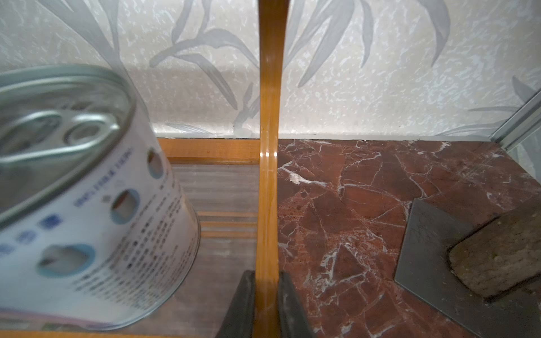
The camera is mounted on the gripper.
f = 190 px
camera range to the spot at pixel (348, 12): 295 mm.
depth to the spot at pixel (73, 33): 314 mm.
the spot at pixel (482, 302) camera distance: 226 mm.
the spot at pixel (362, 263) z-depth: 256 mm.
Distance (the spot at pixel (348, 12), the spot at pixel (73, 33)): 448 mm.
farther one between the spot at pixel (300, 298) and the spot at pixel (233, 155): The spot at pixel (300, 298).
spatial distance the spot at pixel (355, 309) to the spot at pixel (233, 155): 221 mm.
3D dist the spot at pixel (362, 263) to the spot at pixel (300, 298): 96 mm.
